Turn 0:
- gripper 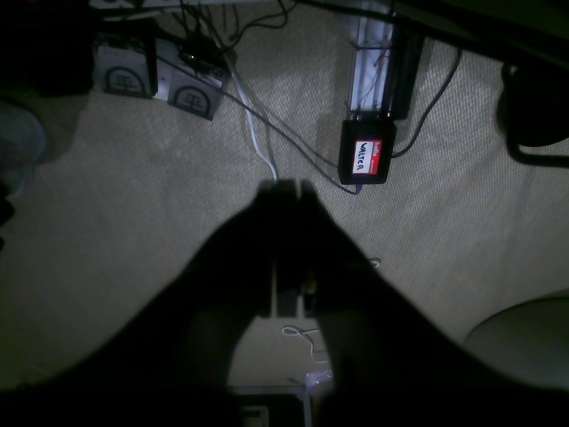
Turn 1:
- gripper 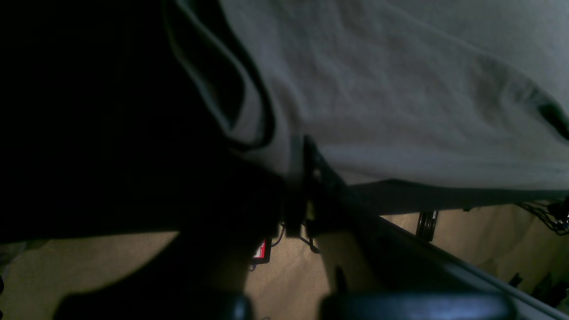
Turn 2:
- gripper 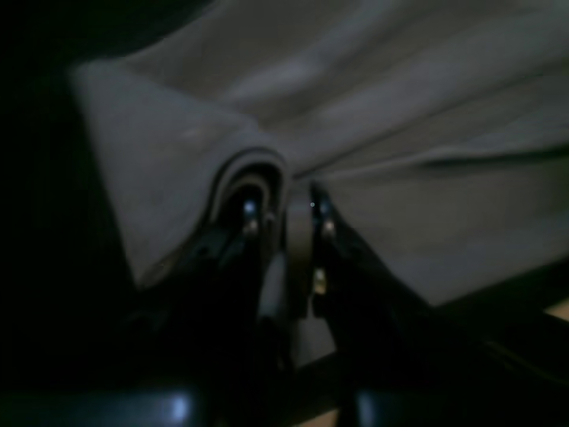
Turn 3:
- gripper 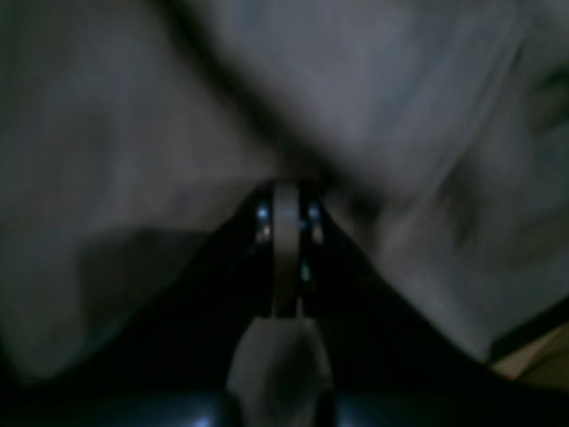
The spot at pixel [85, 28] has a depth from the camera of 9.0 centimeters.
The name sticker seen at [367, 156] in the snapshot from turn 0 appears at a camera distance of 61.8 centimeters.
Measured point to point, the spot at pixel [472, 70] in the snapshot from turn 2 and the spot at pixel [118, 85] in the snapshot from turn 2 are 18.2 centimeters apart.
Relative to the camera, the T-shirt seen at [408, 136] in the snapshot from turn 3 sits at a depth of 11.3 centimeters.
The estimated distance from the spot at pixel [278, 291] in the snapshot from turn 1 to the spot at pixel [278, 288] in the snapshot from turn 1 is 1.7 centimeters.
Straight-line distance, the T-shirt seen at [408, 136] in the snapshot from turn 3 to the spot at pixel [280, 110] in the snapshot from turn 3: 4.7 centimeters.
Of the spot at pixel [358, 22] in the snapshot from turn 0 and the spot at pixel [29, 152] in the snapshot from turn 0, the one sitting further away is the spot at pixel [29, 152] in the snapshot from turn 0.
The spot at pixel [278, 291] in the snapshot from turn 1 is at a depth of 101.6 centimeters.
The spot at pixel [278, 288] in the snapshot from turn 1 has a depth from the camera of 101.4 centimeters.
